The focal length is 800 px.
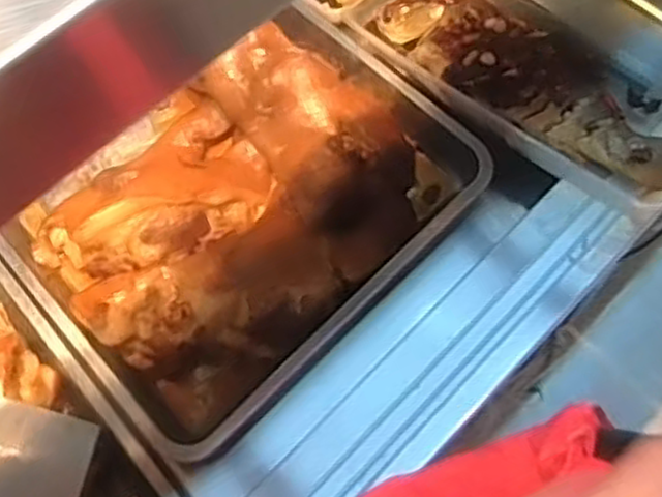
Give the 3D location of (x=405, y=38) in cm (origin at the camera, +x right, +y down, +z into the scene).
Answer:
(7.5, -21.4, 79.0)

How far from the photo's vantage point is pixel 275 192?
764mm

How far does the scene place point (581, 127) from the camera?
713mm

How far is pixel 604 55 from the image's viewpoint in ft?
2.488

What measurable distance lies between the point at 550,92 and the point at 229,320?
0.355 meters

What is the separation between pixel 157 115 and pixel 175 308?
0.220m

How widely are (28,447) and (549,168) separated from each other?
0.490 metres

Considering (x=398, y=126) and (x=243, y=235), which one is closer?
(x=243, y=235)

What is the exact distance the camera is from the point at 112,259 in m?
0.727

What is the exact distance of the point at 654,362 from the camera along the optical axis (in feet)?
4.828

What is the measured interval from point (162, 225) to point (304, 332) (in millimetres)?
161

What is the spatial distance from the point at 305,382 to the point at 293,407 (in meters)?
0.024

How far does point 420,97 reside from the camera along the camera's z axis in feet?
2.507

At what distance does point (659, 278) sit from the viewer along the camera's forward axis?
4.892 feet

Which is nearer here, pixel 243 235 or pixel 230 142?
pixel 243 235

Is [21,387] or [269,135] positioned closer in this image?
[21,387]

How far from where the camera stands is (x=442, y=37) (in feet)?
2.474

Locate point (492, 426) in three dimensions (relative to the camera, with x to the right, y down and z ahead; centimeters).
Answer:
(23.6, 25.4, 124.7)

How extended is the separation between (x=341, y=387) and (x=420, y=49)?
32.7 cm

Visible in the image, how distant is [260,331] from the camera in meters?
0.695

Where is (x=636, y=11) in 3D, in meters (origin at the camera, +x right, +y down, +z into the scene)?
(0.303, -0.237, 0.783)
